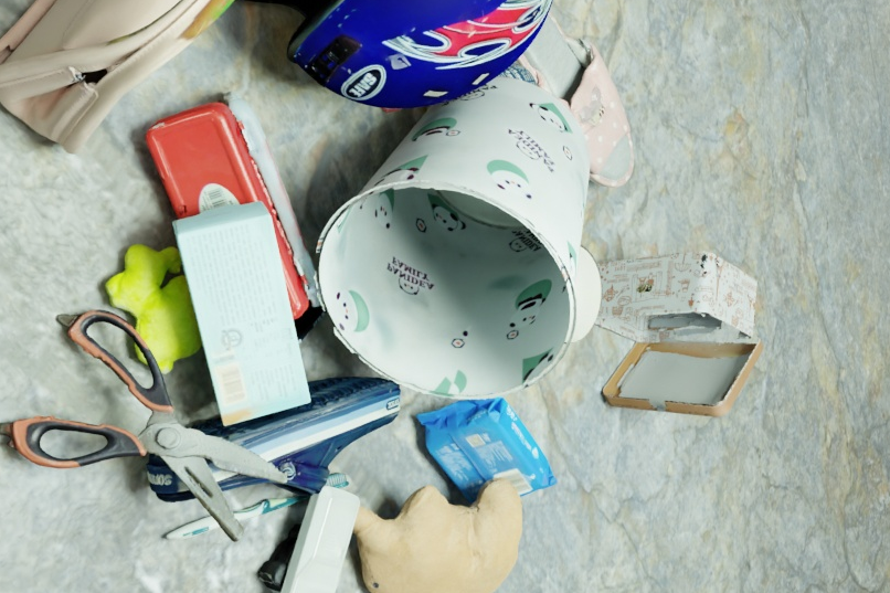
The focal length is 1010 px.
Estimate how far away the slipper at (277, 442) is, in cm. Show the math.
Opposite edges: (148, 482), (400, 392)
Physical size across the view ≈ 23.4 cm
Size in pixels = √((400 − 148)² + (482 − 392)²) = 268 px
Depth = focal length × physical size / size in pixels = 1010 × 23.4 / 268 = 88.2 cm
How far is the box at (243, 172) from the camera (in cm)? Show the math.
Opposite edges: (212, 101), (305, 334)
Physical size across the view ≈ 22.2 cm
Size in pixels = √((305 − 212)² + (334 − 101)²) = 251 px
Depth = focal length × physical size / size in pixels = 1010 × 22.2 / 251 = 89.3 cm
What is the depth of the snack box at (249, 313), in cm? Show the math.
Opposite edges: (220, 206), (270, 414)
Physical size across the view ≈ 17.7 cm
Size in pixels = √((270 − 220)² + (414 − 206)²) = 214 px
Depth = focal length × physical size / size in pixels = 1010 × 17.7 / 214 = 83.5 cm
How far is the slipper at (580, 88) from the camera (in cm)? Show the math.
Opposite edges: (541, 30), (632, 174)
Physical size across the view ≈ 20.2 cm
Size in pixels = √((632 − 541)² + (174 − 30)²) = 170 px
Depth = focal length × physical size / size in pixels = 1010 × 20.2 / 170 = 120.0 cm
